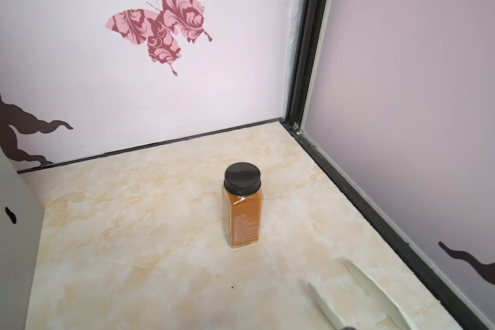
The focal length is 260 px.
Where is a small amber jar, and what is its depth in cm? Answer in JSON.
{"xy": [240, 194], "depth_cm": 29.3}
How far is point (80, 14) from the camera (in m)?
0.427
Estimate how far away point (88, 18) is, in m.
0.433
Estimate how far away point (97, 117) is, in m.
0.526
